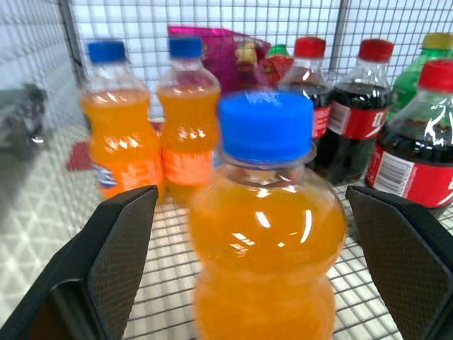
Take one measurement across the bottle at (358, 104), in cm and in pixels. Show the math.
Real size ≈ 15.9 cm
Opposite edges: (339, 183), (375, 39)
Apparent size = √((375 − 339)² + (183 − 39)²) = 148 px
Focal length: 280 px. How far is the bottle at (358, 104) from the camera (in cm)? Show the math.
Depth = focal length × real size ÷ apparent size = 280 × 15.9 ÷ 148 = 30.1 cm
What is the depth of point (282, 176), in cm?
9.0
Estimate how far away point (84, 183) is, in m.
0.329
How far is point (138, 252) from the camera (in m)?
0.084
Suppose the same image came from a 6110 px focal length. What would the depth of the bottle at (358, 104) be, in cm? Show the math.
Depth = focal length × real size ÷ apparent size = 6110 × 15.9 ÷ 148 = 656.4 cm
